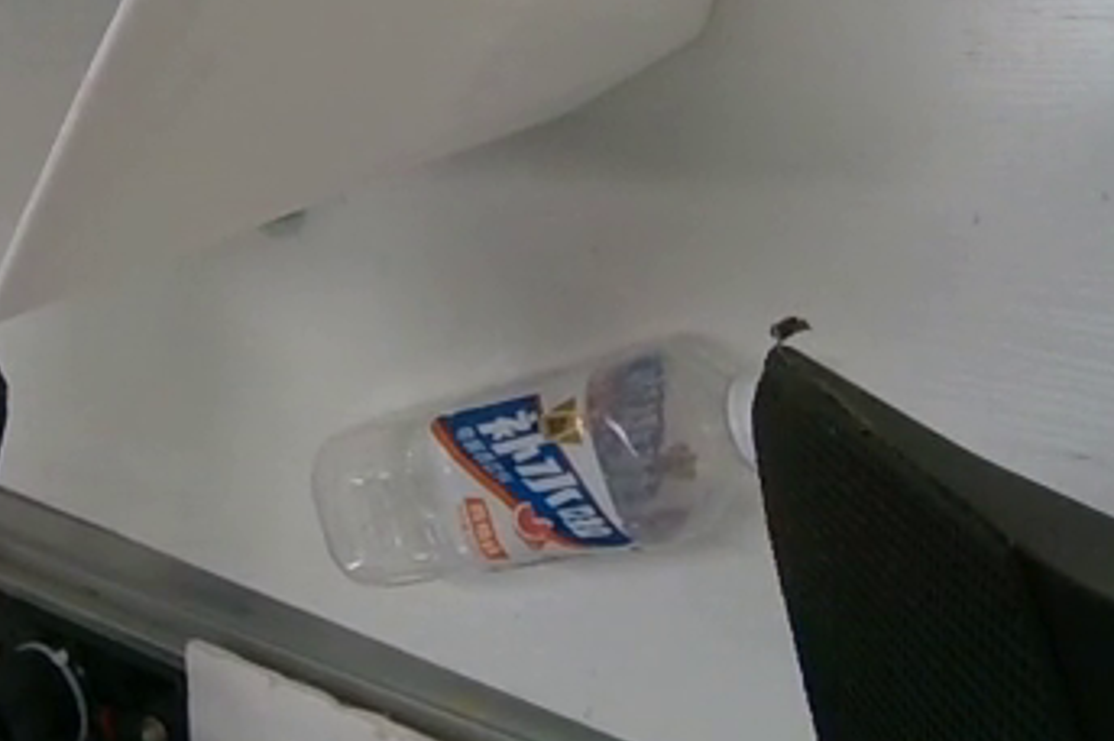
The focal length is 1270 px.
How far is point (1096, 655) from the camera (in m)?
0.072
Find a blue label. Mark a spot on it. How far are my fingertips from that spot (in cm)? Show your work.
Where the fingertips would meet: at (374, 361), depth ≈ 14.9 cm
Blue label: at (503, 444), depth ≈ 44.1 cm
Ahead = object depth - fingertip depth = 44.1 - 14.9 = 29.2 cm
Right of the fingertips ≈ 3.2 cm
Down from the fingertips ≈ 6.1 cm
Straight-line distance = sqrt(ahead^2 + right^2 + down^2) = sqrt(29.2^2 + 3.2^2 + 6.1^2) = 30.0 cm
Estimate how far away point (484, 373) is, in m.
0.524
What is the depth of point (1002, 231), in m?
0.391
